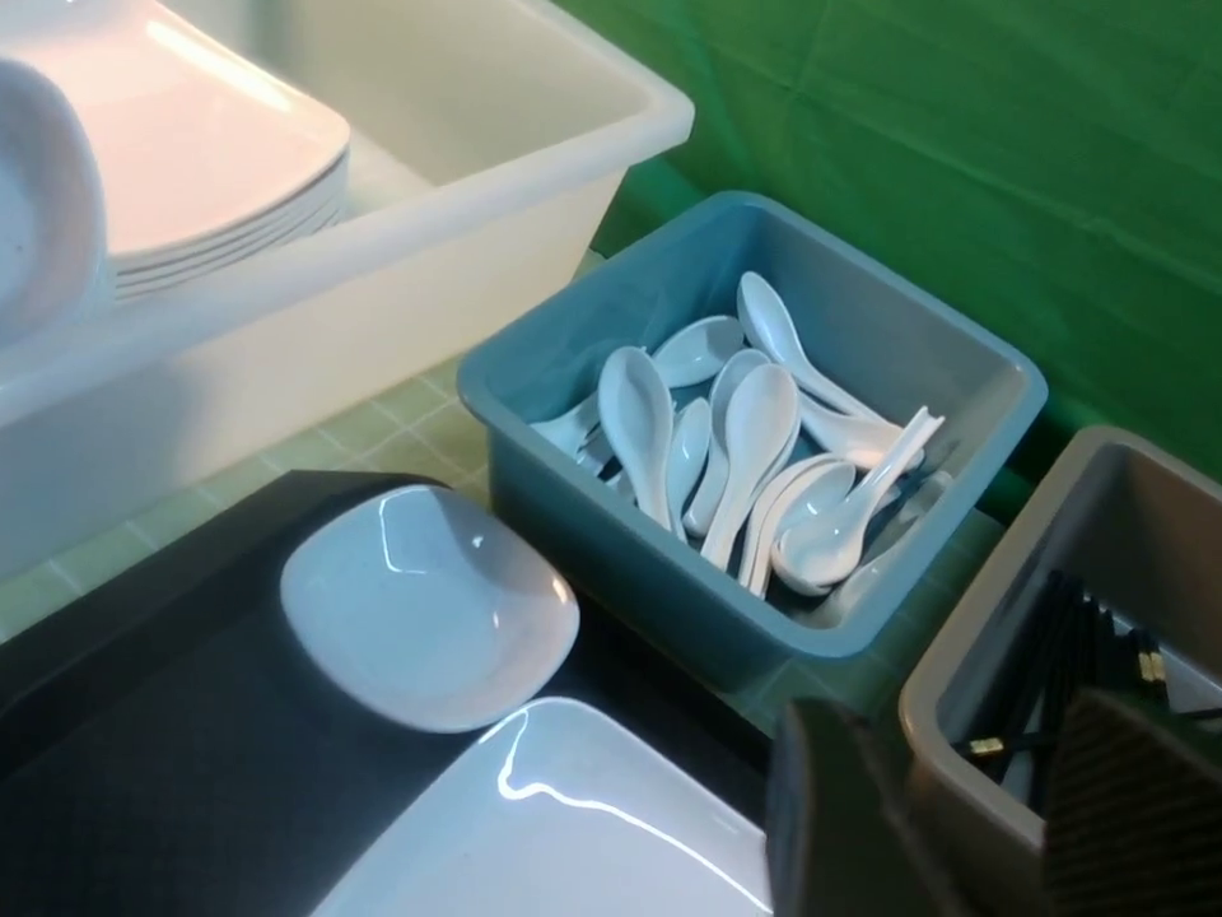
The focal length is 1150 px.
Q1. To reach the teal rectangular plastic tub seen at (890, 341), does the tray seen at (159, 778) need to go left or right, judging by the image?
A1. right

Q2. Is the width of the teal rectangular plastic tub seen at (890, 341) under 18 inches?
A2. yep

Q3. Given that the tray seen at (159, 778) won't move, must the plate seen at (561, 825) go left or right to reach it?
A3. left

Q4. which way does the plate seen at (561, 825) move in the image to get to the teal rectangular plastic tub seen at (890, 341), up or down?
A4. up

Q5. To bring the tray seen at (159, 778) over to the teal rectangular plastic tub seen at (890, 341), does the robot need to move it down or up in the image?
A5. up

